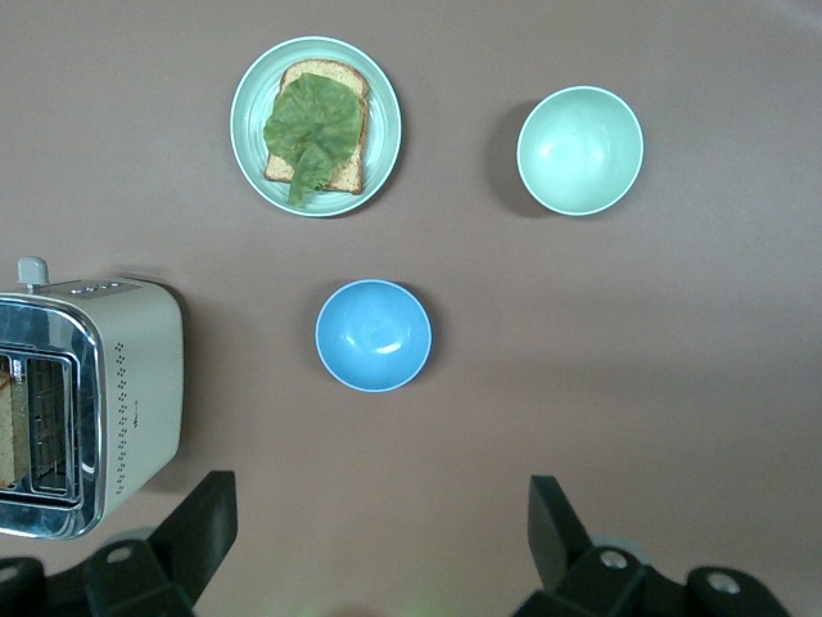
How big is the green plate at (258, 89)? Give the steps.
Physical span ≈ 20.2 cm
Opposite edges: (315, 36), (315, 216)
Span in pixels = 216 − 36 = 180 px
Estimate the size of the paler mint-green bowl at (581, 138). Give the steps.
Physical span ≈ 13.6 cm
Opposite edges: (579, 86), (579, 215)
Span in pixels = 215 − 86 = 129 px
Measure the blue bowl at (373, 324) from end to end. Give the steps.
Physical span ≈ 13.6 cm
Opposite edges: (316, 335), (430, 335)
Span in pixels = 430 − 316 = 114 px
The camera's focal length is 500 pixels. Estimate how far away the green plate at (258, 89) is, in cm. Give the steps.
Depth = focal length × physical span / span in pixels = 500 × 20.2 / 180 = 56.1 cm
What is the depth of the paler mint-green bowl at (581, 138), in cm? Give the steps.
Depth = focal length × physical span / span in pixels = 500 × 13.6 / 129 = 52.7 cm
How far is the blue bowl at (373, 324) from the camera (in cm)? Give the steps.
Depth = focal length × physical span / span in pixels = 500 × 13.6 / 114 = 59.6 cm
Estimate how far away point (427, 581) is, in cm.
68.9
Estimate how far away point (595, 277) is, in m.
0.610
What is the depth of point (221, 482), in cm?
14.1
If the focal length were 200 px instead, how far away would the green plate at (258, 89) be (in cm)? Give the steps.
Depth = focal length × physical span / span in pixels = 200 × 20.2 / 180 = 22.4 cm
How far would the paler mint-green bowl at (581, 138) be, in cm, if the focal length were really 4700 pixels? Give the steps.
Depth = focal length × physical span / span in pixels = 4700 × 13.6 / 129 = 495.5 cm
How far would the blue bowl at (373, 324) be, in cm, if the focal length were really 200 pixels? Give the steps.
Depth = focal length × physical span / span in pixels = 200 × 13.6 / 114 = 23.9 cm
